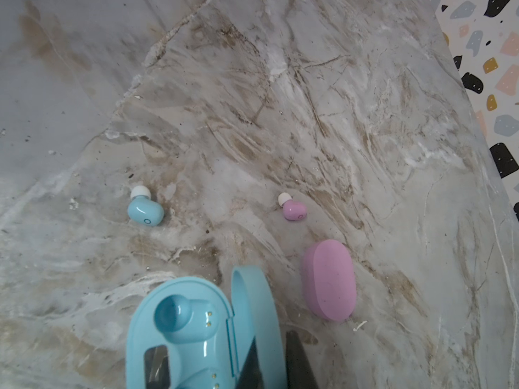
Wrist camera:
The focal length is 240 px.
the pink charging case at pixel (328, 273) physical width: 4.3 cm.
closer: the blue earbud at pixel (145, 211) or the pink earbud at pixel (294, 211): The blue earbud.
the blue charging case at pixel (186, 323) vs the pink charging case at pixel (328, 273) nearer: The blue charging case.
